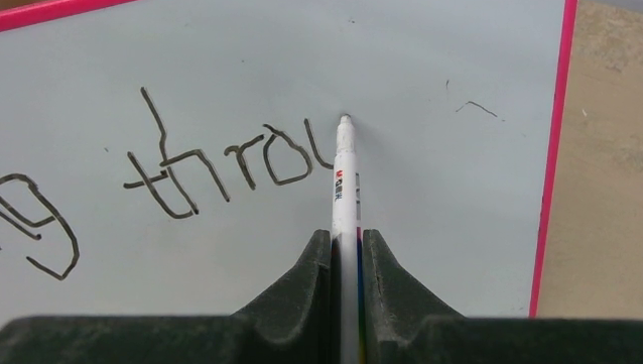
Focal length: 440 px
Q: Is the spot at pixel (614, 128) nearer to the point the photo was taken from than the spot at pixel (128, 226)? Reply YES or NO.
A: NO.
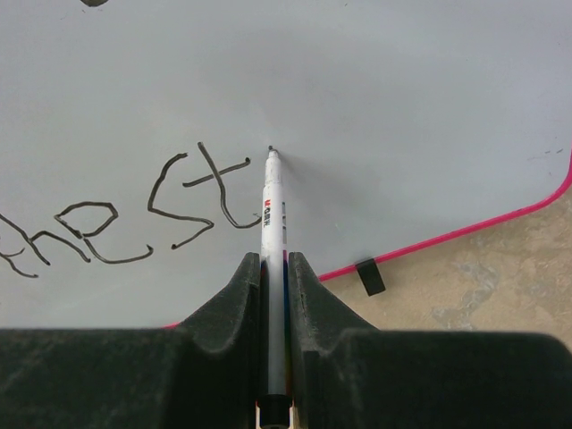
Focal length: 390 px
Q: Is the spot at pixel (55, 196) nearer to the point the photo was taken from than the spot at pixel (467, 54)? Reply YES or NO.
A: NO.
